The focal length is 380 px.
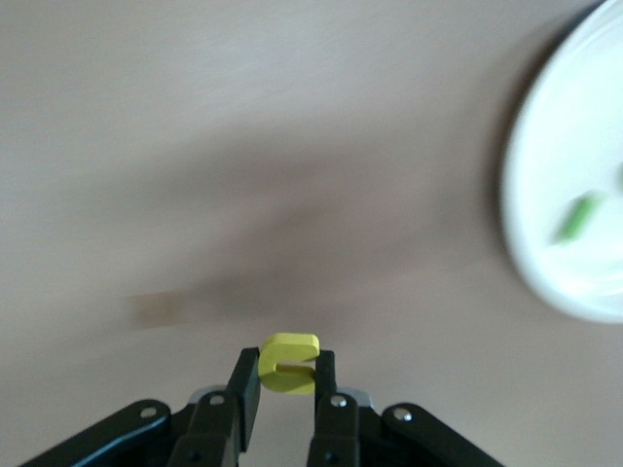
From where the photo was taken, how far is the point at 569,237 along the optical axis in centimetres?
23.6

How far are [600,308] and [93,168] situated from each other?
0.314 m

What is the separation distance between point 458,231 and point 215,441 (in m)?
0.190

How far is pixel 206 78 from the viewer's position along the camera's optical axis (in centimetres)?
19.6

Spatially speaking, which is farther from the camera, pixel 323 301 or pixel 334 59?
pixel 323 301

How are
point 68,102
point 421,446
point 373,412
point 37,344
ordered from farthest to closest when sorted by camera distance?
1. point 37,344
2. point 68,102
3. point 373,412
4. point 421,446

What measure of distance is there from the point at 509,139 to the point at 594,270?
108 millimetres

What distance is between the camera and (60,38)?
0.185 m

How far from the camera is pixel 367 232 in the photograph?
230mm

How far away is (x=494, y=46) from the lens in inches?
8.01

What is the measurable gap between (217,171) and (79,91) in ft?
0.261

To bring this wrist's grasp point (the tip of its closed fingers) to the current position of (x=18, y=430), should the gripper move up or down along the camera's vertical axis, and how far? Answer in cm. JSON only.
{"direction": "down", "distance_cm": 7.1}

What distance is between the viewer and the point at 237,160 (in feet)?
0.690

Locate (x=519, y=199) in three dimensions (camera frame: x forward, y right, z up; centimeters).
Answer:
(20.1, 11.0, 1.9)

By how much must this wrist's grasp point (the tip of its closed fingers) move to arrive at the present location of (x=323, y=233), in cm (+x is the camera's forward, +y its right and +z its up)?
(6.4, 1.7, 6.1)

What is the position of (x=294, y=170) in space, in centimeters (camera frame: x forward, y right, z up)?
(21.5, -1.1, 3.7)

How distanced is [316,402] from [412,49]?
7.11 inches

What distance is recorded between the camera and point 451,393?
27.4cm

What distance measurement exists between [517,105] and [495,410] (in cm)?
21.9

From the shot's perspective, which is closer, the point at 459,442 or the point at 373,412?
the point at 459,442

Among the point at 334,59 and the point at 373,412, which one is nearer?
the point at 373,412

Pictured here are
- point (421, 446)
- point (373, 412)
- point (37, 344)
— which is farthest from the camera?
point (37, 344)

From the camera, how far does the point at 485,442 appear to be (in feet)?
0.957

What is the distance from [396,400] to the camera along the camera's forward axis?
0.892 feet

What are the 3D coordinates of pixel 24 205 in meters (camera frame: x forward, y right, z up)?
(0.207, -0.161, 0.016)

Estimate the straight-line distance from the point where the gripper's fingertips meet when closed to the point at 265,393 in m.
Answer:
0.110

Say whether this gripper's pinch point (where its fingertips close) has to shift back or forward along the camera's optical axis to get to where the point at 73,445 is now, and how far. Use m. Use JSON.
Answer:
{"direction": "back", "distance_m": 0.067}
